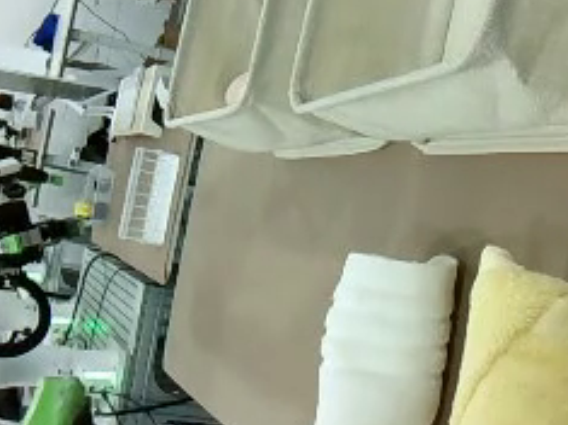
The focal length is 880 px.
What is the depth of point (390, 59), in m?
0.679
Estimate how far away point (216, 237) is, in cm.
111.5
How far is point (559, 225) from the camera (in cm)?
52.8
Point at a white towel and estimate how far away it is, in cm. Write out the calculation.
Pixel: (380, 392)
Edge pixels: (317, 393), (436, 413)
Size in pixels = sqrt((436 - 317)**2 + (413 - 393)**2) = 121 px
Physical size ~ 8.2 cm
Distance = focal length * physical size / size in pixels = 880 * 8.2 / 121 = 59.6 cm
